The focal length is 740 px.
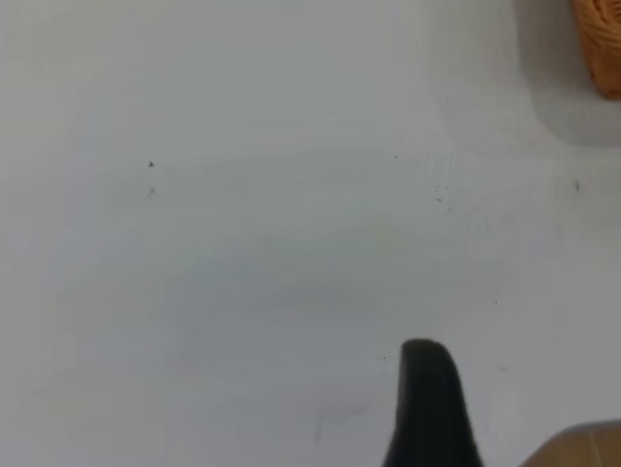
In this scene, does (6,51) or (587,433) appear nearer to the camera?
(587,433)

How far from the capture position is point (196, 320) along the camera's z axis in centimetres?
45.2

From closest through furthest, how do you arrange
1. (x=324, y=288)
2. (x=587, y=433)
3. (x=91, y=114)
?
(x=587, y=433) → (x=324, y=288) → (x=91, y=114)

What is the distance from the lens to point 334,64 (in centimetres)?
53.0

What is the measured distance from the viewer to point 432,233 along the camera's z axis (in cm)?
46.9

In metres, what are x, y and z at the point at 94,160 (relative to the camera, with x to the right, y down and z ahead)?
(-0.146, -0.050, 0.504)

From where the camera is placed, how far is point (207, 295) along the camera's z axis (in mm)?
458

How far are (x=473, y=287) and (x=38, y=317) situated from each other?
0.265m

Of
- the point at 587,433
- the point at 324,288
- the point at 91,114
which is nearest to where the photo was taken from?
the point at 587,433

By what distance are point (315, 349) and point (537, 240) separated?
0.153 metres

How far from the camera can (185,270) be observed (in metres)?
0.466

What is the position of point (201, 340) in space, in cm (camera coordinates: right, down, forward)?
(-6.5, 6.4, 44.6)

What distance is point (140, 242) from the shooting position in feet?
1.562

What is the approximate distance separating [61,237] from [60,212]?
18mm

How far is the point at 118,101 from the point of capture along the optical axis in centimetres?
52.4

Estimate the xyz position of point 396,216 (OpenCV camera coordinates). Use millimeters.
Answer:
(55, -11, 476)

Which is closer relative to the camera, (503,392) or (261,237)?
(503,392)

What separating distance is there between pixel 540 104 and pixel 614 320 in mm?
155

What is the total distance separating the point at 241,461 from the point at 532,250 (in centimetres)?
21.4

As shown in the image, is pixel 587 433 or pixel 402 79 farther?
pixel 402 79

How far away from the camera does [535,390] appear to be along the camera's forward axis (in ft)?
1.393

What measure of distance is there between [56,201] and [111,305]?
86 mm

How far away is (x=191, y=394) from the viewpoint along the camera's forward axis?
432mm
